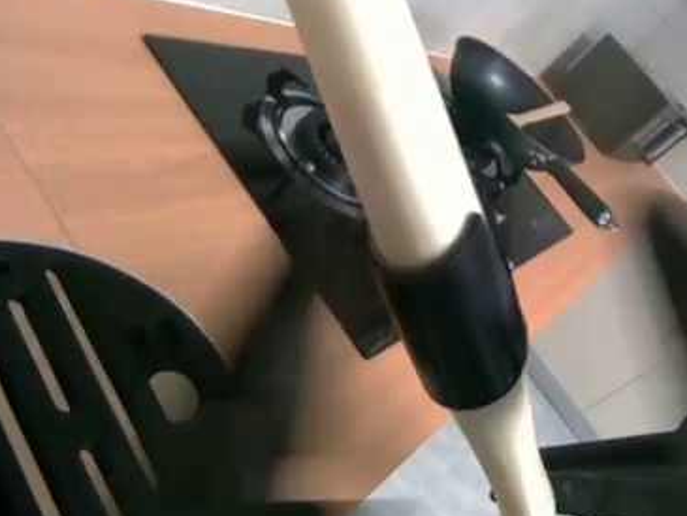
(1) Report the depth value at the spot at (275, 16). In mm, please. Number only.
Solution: 899
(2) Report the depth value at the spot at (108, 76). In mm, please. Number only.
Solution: 603
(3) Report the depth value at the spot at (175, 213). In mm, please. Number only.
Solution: 554
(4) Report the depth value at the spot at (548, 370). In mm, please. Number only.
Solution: 1963
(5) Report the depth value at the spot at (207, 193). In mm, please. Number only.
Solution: 595
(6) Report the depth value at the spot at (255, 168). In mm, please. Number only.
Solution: 662
